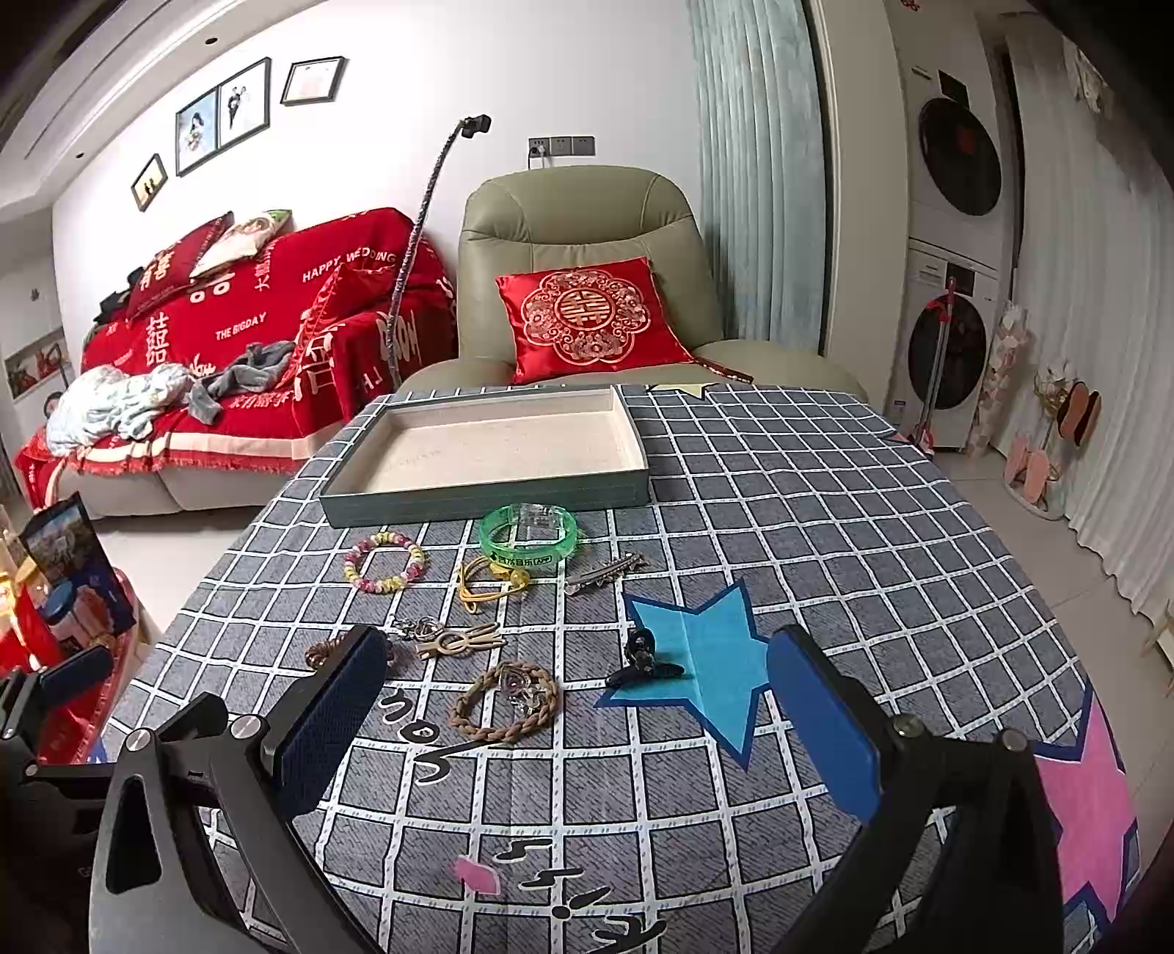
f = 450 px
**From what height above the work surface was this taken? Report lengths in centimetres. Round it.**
22 cm

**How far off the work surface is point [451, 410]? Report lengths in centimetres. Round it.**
2 cm

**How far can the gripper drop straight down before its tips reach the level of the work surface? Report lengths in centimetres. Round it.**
12 cm

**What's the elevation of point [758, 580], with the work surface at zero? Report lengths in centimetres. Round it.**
0 cm

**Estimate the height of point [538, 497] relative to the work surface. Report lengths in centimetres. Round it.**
2 cm

